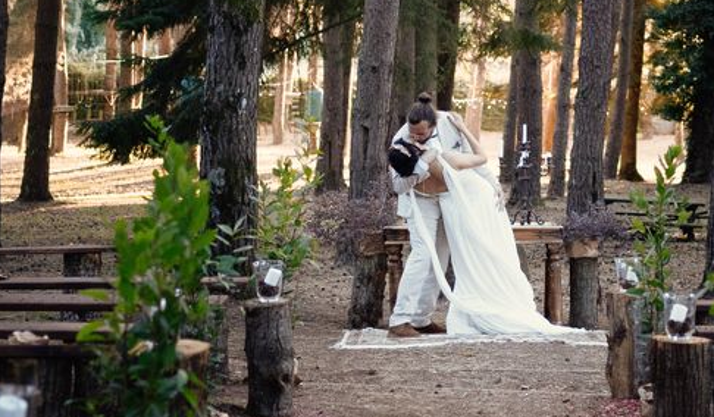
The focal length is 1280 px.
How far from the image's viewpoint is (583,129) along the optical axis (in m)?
17.3

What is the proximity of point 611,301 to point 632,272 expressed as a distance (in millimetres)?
327

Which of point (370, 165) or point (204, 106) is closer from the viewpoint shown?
point (204, 106)

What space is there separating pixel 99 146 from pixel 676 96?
43.7 feet

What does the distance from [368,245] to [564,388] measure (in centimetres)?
323

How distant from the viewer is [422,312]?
1149 centimetres

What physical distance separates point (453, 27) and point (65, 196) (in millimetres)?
8758

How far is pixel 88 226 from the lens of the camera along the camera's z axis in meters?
19.5

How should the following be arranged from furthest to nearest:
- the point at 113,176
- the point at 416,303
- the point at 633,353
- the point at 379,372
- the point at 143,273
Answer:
the point at 113,176 → the point at 416,303 → the point at 379,372 → the point at 633,353 → the point at 143,273

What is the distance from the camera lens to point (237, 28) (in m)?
9.85

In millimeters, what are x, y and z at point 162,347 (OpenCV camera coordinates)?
(-749, 535, 5061)

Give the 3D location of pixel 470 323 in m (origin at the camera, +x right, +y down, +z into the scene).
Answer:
(1.01, 1.02, 11.31)

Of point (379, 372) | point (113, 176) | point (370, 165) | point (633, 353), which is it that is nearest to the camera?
point (633, 353)

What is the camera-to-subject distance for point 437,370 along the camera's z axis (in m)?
9.55

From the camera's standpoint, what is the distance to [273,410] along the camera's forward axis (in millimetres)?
7699

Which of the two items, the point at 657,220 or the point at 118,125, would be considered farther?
the point at 118,125

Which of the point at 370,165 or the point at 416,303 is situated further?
the point at 370,165

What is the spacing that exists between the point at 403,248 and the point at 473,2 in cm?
958

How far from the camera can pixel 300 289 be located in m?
14.5

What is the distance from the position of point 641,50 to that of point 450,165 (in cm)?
2122

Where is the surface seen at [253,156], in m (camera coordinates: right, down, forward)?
(-0.79, -0.40, 9.92)

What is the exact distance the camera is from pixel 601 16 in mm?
16287

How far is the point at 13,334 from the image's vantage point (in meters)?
6.12
